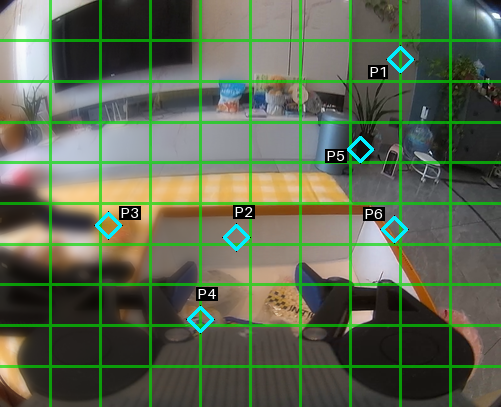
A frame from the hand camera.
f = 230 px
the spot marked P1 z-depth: 1.36 metres
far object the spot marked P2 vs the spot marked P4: the spot marked P2
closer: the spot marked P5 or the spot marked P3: the spot marked P3
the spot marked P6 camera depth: 1.05 metres
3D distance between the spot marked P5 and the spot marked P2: 1.68 metres
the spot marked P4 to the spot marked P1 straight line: 2.26 metres
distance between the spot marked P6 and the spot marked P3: 1.22 metres
